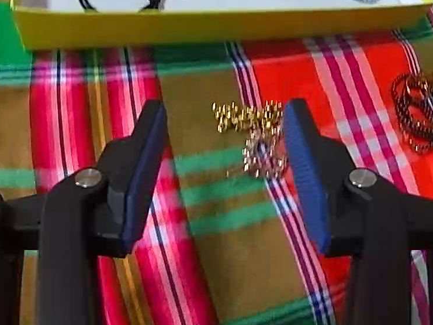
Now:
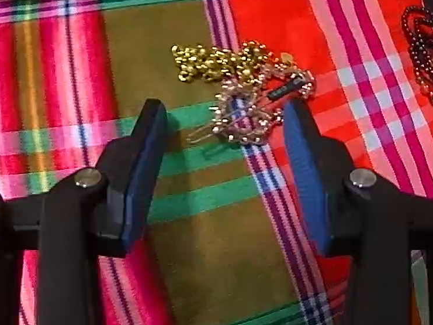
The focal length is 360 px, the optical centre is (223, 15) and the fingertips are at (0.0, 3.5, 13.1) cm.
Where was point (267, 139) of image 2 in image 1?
[283, 175]
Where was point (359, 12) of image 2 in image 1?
[355, 77]
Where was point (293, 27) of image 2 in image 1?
[303, 90]
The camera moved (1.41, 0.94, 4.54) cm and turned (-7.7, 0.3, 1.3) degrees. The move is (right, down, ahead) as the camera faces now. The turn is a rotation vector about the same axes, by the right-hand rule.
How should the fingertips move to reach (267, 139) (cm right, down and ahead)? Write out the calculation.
In image 1: (283, 175)
Lens distortion: too large to triangulate
Depth by eye ≈ 13.1 cm
Right of the camera ≈ 1.7 cm
Down from the camera ≈ 4.7 cm
Offset = (right, down, depth) - fingertips = (1.7, 4.7, 13.1) - (0.0, 3.5, 13.1) = (1.7, 1.2, 0.0) cm
Between the fingers? maybe
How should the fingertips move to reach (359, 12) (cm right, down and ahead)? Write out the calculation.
In image 1: (355, 77)
Lens distortion: too large to triangulate
Depth by eye ≈ 17.6 cm
Right of the camera ≈ 7.0 cm
Down from the camera ≈ -0.2 cm
Offset = (right, down, depth) - fingertips = (7.0, -0.2, 17.6) - (0.0, 3.5, 13.1) = (7.0, -3.7, 4.5) cm
Between the fingers? no
